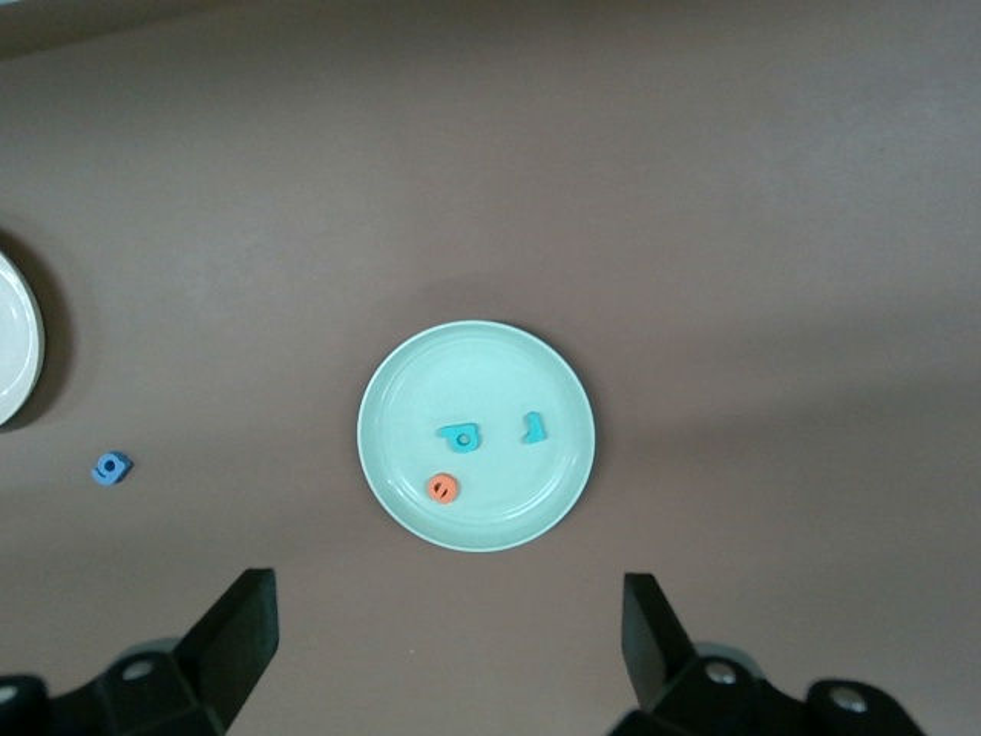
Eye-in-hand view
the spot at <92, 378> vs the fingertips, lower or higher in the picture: higher
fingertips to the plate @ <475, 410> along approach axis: 13.8 in
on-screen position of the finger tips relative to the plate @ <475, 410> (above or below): below
